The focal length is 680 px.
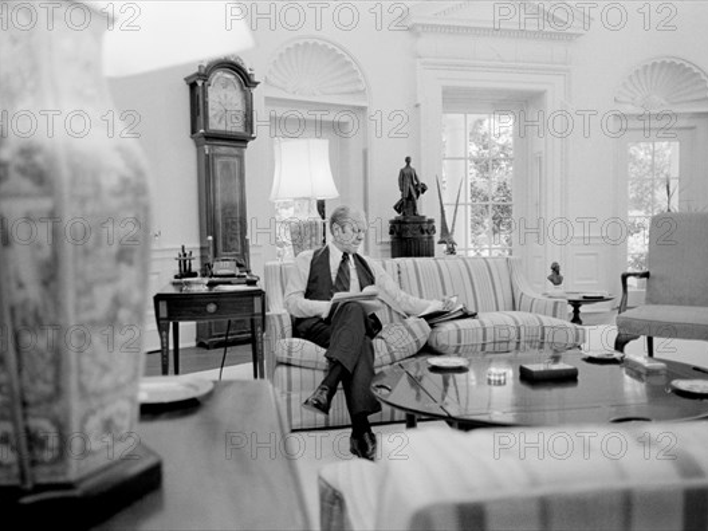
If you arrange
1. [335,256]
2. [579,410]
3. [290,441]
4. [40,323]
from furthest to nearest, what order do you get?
[335,256] > [579,410] > [290,441] > [40,323]

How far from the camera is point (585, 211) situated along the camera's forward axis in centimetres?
715

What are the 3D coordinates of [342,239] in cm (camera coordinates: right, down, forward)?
(-6, -14, 359)

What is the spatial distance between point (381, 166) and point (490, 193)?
1561mm

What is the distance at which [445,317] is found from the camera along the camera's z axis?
359cm

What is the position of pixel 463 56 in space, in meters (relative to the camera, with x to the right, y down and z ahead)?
(1.09, -2.07, 6.75)

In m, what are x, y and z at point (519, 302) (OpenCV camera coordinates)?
(1.04, 0.23, 4.26)

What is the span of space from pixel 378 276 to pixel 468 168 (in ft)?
13.1

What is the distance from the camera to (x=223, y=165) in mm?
5414

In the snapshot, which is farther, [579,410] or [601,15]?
[601,15]

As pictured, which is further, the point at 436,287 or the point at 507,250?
the point at 507,250

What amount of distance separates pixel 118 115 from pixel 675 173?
791cm

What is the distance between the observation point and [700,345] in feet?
17.5

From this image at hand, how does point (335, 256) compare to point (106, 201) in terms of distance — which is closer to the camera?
point (106, 201)

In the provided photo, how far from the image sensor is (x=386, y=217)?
21.4 ft

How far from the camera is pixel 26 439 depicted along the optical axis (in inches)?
21.6

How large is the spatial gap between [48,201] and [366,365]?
2608 mm

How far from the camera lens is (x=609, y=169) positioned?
7.20 meters

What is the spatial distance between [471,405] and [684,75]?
6487 mm

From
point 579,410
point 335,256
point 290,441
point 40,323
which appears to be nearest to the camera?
point 40,323

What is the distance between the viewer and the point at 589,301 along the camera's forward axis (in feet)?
15.6

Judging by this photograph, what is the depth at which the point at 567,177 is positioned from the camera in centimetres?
708

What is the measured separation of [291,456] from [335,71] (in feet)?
20.1
